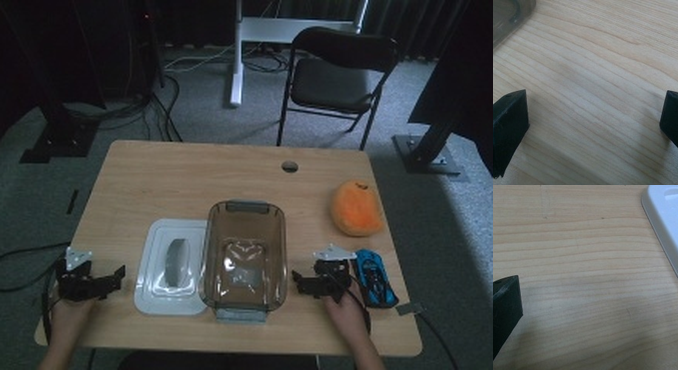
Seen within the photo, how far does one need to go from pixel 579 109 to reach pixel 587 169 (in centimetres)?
3.5

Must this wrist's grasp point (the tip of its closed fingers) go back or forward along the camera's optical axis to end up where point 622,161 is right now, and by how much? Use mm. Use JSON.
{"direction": "back", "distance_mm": 20}

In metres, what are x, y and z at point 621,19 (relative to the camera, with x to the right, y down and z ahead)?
(0.031, -0.063, 0.145)

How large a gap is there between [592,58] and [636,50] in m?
0.035

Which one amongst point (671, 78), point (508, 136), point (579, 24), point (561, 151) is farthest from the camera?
point (579, 24)

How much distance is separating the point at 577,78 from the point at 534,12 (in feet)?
0.260

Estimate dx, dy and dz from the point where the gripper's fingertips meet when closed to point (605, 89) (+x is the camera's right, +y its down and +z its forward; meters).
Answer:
(0.010, -0.008, 0.000)

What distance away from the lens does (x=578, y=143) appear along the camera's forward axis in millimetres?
96

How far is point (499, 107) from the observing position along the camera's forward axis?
68mm

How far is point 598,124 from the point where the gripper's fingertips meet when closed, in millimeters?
18

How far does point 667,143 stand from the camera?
98 millimetres

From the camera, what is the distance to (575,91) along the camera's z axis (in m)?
0.111

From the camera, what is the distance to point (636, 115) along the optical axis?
10.5cm

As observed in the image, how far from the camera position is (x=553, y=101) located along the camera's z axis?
107 millimetres

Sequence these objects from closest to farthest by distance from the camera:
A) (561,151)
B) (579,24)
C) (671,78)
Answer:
(561,151), (671,78), (579,24)

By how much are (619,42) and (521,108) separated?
0.091m

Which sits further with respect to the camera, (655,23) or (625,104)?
(655,23)

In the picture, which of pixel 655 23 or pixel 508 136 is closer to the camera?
pixel 508 136

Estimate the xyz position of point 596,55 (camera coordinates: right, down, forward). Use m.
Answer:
(0.008, -0.027, 0.126)

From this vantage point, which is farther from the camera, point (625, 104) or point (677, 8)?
point (677, 8)

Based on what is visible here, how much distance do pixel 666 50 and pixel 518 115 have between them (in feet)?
0.380

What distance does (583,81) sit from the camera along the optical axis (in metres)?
0.115

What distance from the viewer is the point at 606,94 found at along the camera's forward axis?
11.1 cm

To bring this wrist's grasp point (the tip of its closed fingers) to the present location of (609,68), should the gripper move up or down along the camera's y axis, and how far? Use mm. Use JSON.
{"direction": "up", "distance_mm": 24}

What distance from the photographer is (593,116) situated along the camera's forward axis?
0.340 feet

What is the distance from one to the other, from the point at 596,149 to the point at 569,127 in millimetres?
20

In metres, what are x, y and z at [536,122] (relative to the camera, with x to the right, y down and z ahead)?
(-0.030, 0.018, 0.100)
